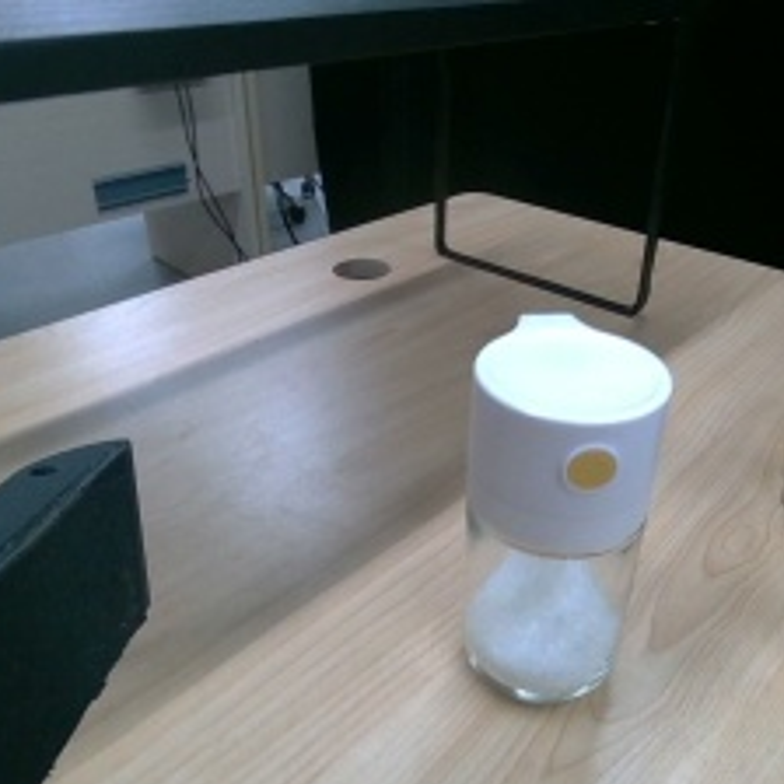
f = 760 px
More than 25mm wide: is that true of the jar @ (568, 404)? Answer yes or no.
Yes.
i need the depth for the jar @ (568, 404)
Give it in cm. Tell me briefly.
The jar @ (568, 404) has a depth from the camera of 23.4cm.
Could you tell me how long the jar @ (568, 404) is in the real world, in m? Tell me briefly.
The length of the jar @ (568, 404) is about 0.146m.
